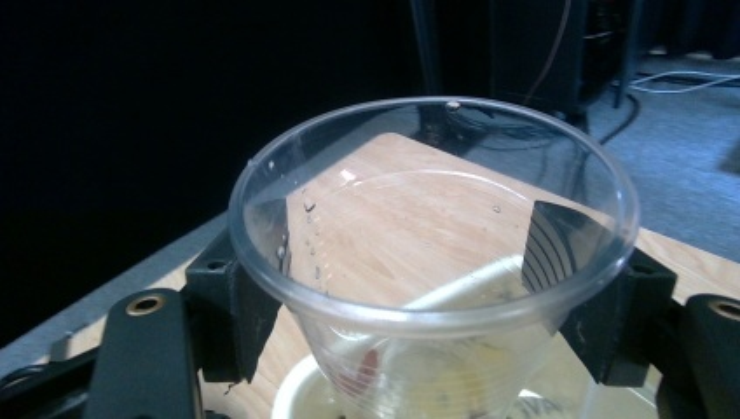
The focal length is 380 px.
what is distance of pixel x=585, y=384 to the camera
[inches] Leave out the unit.
10.1
Is pixel x=58, y=231 at less than 30 in from the camera?
no
More than 100 in between the camera and pixel x=201, y=51?
no
Is it the case that pixel x=98, y=123 lies farther from the camera than pixel x=86, y=311?
no
Distance of pixel x=604, y=110 from the lens in inches? Leave out the unit.
58.9
depth of pixel x=611, y=67
[inches] Leave out the unit.
55.8
